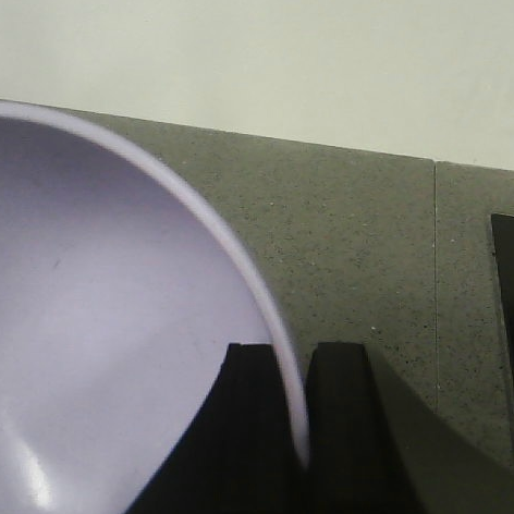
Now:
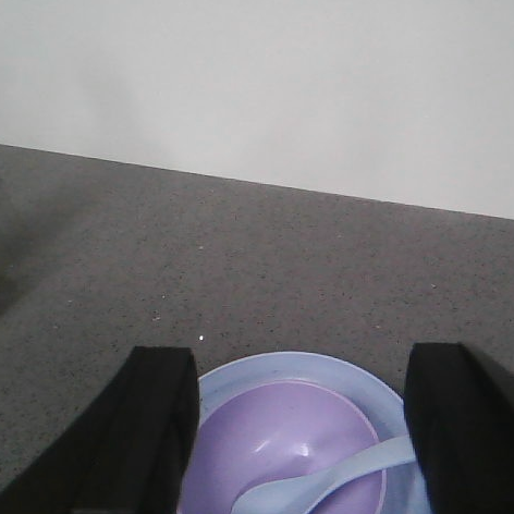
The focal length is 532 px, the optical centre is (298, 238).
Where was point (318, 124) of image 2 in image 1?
[159, 51]
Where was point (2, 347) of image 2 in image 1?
out of view
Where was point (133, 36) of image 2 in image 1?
out of view
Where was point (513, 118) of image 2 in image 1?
[338, 50]
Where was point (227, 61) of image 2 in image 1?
out of view
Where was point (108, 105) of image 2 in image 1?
out of view
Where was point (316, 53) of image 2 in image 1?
out of view
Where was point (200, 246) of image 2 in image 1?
hidden
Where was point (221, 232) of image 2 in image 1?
hidden
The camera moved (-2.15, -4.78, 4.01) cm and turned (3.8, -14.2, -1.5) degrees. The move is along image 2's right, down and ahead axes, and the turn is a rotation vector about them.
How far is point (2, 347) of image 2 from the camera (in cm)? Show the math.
In image 1: out of view, so can't triangulate
Depth by eye ≈ 53.2 cm
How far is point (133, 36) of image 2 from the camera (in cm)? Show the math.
In image 1: out of view, so can't triangulate
Depth by eye ≈ 69.0 cm
